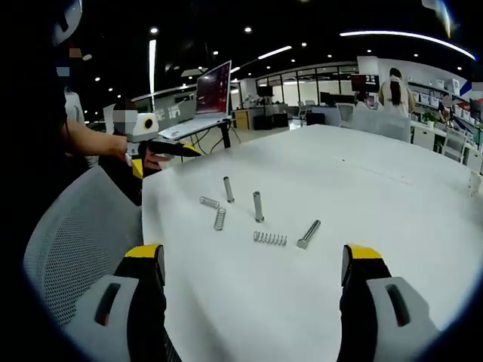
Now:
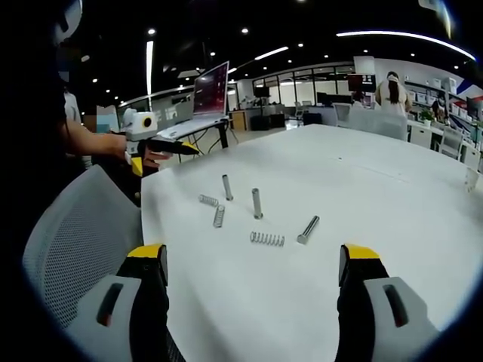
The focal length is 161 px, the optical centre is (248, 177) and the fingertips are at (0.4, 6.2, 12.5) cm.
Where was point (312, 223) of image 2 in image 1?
[313, 227]
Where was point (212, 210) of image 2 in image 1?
[213, 212]
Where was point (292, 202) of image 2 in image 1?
[293, 205]
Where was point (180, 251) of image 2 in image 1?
[180, 252]
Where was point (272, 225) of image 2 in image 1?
[274, 228]
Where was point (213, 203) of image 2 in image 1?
[214, 205]
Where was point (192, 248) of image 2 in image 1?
[193, 250]
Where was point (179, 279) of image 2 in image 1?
[178, 279]
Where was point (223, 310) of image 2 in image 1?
[224, 312]
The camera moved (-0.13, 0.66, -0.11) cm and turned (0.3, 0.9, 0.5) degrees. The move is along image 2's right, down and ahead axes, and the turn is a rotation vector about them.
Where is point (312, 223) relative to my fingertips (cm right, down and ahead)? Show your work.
Match in image 1: (313, 227)
Lens distortion: small
Without the rotation = (313, 227) rotated by (-0.3, -0.9, -0.5) degrees = (311, 227)
Parallax in y = 227 − 223 = 4 px, too small to triangulate
Estimated depth ≈ 24.1 cm
Right of the camera ≈ 10.5 cm
Down from the camera ≈ 7.5 cm
Offset = (right, down, depth) − fingertips = (10.5, 7.5, 24.1) − (0.4, 6.2, 12.5) = (10.1, 1.3, 11.6) cm
Would closing now pinch that exact spot? no
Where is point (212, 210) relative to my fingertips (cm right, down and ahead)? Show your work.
Match in image 1: (213, 212)
Lens distortion: small
Without the rotation = (213, 212) rotated by (-0.3, -0.9, -0.5) degrees = (211, 213)
Parallax in y = 213 − 210 = 3 px, too small to triangulate
Estimated depth ≈ 32.4 cm
Right of the camera ≈ -7.5 cm
Down from the camera ≈ 6.8 cm
Offset = (right, down, depth) − fingertips = (-7.5, 6.8, 32.4) − (0.4, 6.2, 12.5) = (-7.9, 0.6, 19.9) cm
Would closing now pinch that exact spot? no
